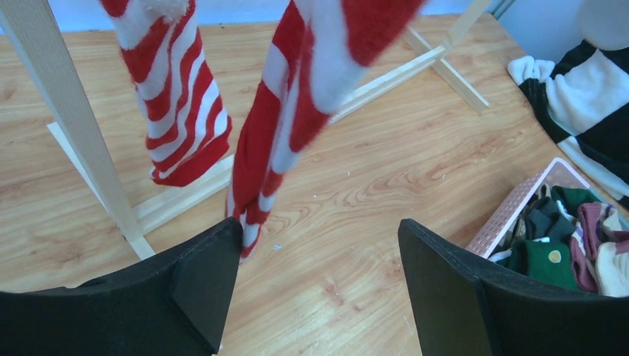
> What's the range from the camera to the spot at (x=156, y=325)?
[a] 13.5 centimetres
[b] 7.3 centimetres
b
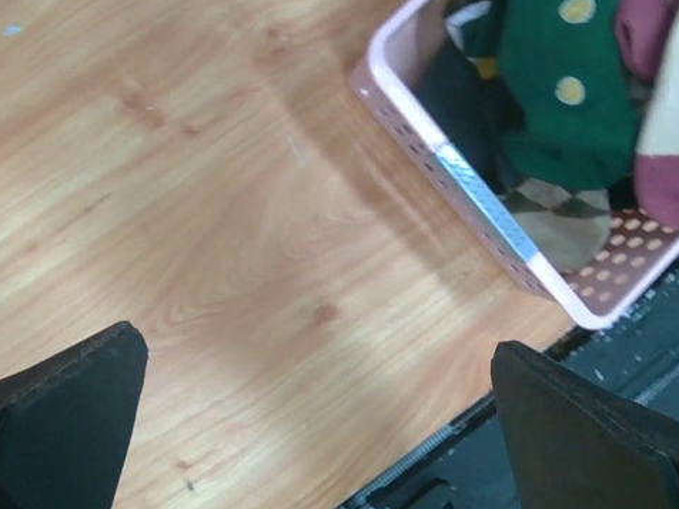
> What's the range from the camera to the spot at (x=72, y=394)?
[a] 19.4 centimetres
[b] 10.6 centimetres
b
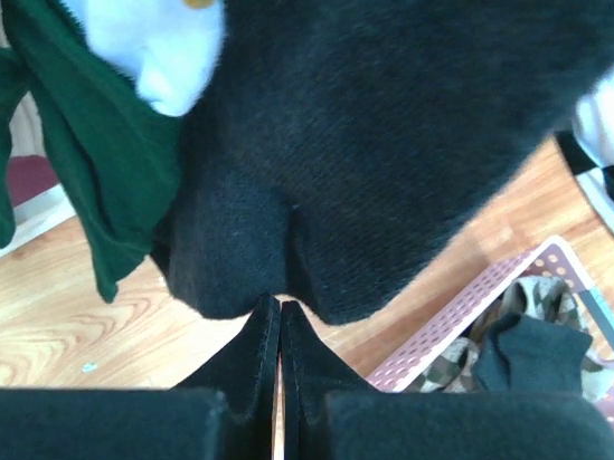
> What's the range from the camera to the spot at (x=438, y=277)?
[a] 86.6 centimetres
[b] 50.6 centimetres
b
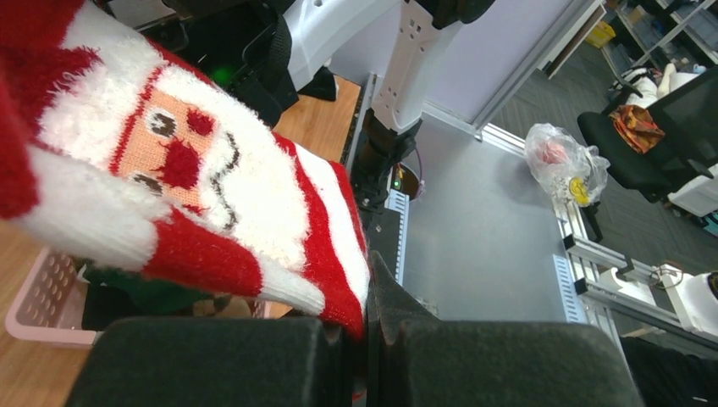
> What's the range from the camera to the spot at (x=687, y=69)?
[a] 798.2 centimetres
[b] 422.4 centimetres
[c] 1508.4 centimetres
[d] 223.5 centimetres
b
